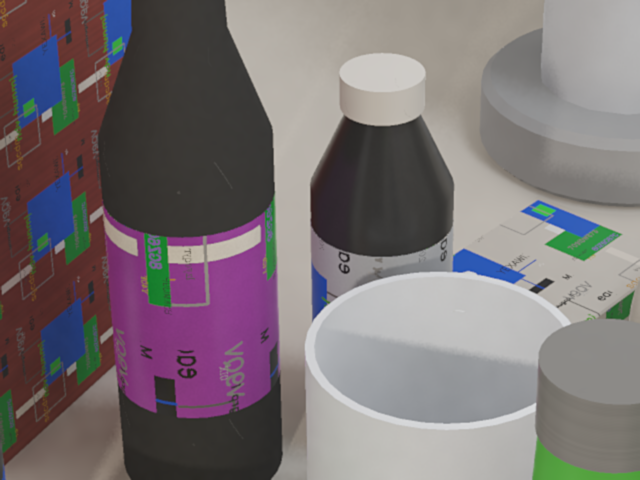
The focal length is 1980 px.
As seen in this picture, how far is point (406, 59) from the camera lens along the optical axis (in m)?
0.701

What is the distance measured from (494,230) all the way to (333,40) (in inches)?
9.78

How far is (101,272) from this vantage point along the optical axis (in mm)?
773

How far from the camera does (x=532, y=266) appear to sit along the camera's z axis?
0.811m

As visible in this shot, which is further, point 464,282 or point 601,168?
point 601,168

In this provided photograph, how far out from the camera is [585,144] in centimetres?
88.6

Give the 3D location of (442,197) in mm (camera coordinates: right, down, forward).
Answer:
(43, -15, 704)

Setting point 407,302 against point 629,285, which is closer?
point 407,302

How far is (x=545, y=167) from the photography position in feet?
2.959

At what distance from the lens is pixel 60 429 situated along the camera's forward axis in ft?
2.510

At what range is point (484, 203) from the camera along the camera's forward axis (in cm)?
90.6

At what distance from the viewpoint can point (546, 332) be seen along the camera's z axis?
0.672 m

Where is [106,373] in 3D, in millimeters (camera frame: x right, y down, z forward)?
(-86, 54, 796)

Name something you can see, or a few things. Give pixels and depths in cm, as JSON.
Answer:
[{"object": "mug", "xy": [426, 376], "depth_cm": 70.7}]

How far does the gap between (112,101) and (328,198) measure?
88 millimetres

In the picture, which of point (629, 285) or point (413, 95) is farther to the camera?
point (629, 285)

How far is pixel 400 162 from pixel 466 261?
0.430 ft

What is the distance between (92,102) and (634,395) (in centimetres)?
38.5
